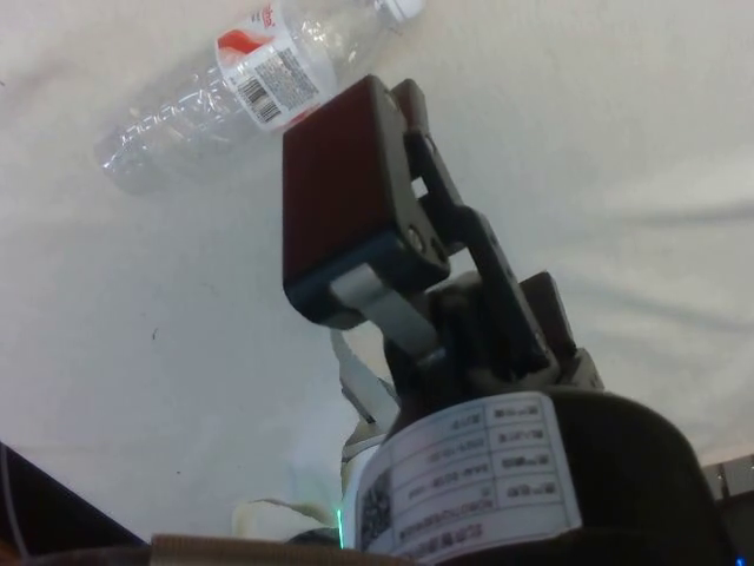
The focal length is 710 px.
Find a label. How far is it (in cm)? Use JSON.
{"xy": [276, 85], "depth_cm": 42.9}
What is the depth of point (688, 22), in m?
0.48
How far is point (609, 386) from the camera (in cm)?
72.9
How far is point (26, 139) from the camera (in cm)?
51.0
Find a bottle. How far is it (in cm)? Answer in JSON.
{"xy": [297, 52], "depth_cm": 41.6}
